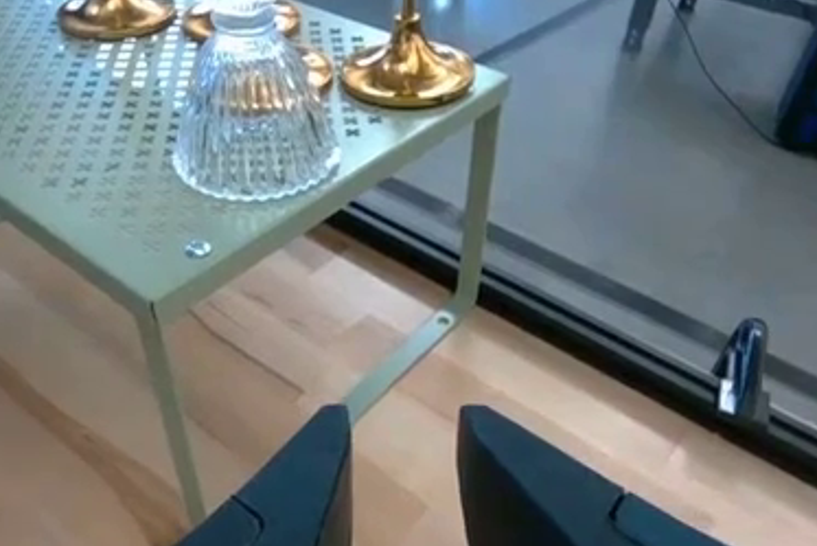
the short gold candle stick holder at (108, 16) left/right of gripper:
left
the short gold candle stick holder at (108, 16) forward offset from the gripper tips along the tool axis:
13 in
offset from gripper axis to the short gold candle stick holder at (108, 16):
6 in left, 3 in up
